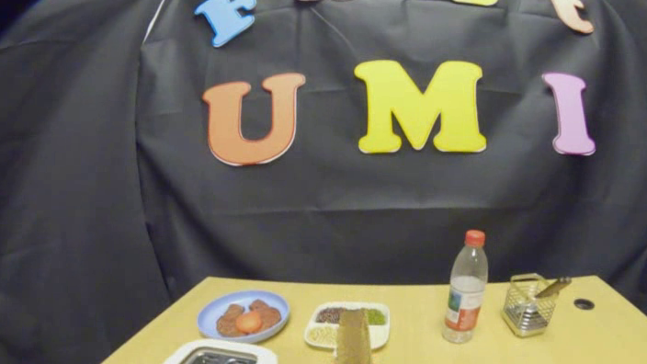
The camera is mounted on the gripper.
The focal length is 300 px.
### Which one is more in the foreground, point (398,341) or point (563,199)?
The nearer one is point (398,341).

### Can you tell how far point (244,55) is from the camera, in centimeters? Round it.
It's roughly 86 cm from the lens.

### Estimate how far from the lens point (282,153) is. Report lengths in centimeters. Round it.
It's 85 cm away.

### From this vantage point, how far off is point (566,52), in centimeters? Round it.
Estimated at 63 cm.

